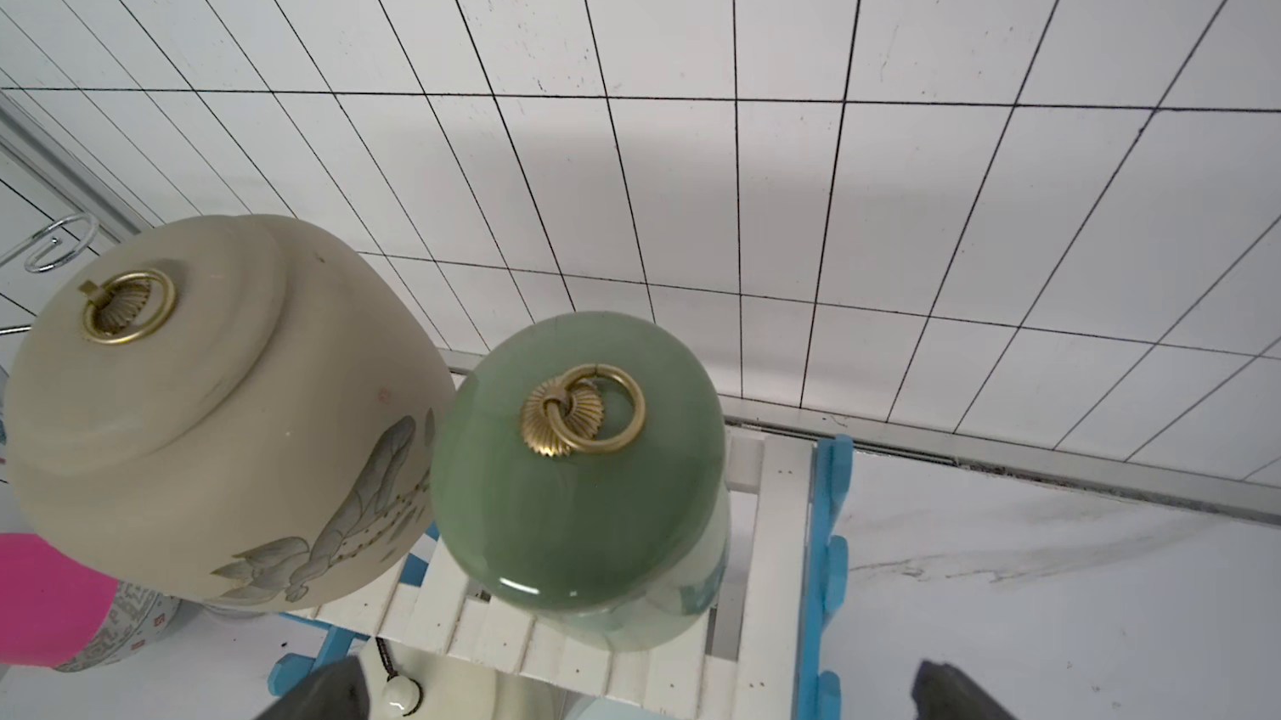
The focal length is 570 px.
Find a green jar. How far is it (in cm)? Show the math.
Pixel: (583, 437)
Edges: (431, 481), (724, 481)
Size in pixels = 724 − 431 = 293 px
Real size ≈ 7.7 cm
Depth = focal length × real size ÷ size in pixels = 570 × 7.7 ÷ 293 = 15.0 cm
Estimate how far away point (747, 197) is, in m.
0.371
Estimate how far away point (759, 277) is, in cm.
43.0
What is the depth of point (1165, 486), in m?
0.465
